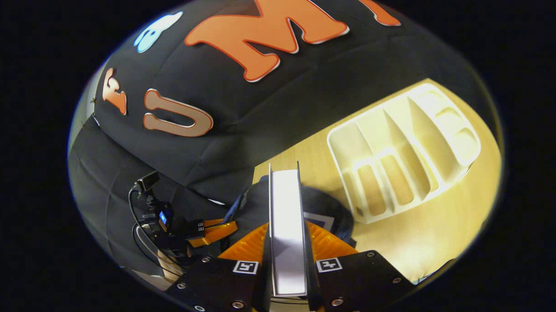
What's the camera depth reading for the ribbed cream bookshelf located at (399, 152)? Use inches. No need to be exact.
12 inches
How much depth separates point (384, 161) from point (301, 96)? Use inches. No need to be exact.
3 inches
From the camera, how far is point (271, 52)? Use inches. No need to be exact.
11 inches
Determine whether point (266, 96) is positioned at a distance of less than 7 inches from the camera. (Y/N)
N
Answer this for the image: point (167, 189) closer to the camera than point (215, 71)? (Y/N)
N
Estimate the camera's range to point (232, 195). Use inches. No need to be exact.
30 inches
